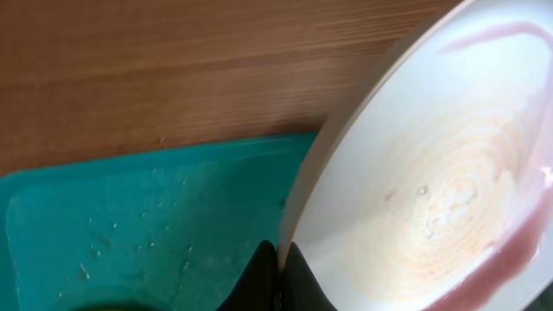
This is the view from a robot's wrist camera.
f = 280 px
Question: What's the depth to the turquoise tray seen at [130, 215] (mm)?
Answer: 273mm

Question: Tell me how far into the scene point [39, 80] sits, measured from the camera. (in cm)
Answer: 26.6cm

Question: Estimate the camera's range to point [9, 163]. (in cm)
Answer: 26.8cm

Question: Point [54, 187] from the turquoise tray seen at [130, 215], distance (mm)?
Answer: 78mm

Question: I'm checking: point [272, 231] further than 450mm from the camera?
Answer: No

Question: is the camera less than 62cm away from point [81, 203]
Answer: Yes

